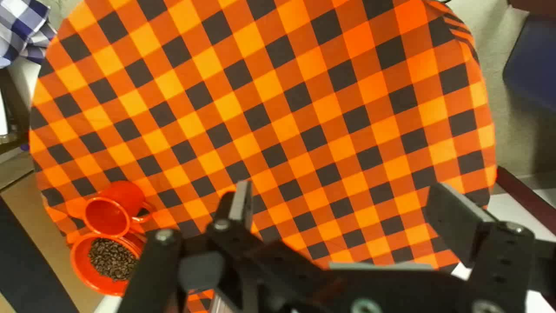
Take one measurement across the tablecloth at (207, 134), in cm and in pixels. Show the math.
True size ≈ 85.2 cm
Opposite edges: (29, 134), (494, 134)
Size in pixels = 494 − 29 = 465 px
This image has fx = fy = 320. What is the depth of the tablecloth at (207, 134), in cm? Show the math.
Distance = focal length × true size ÷ size in pixels = 320 × 85.2 ÷ 465 = 58.6 cm
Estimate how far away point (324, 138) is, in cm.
57.1
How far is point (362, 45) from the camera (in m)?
0.500
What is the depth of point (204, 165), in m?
0.617
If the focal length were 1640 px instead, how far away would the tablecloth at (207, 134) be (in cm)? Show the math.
Distance = focal length × true size ÷ size in pixels = 1640 × 85.2 ÷ 465 = 300.5 cm
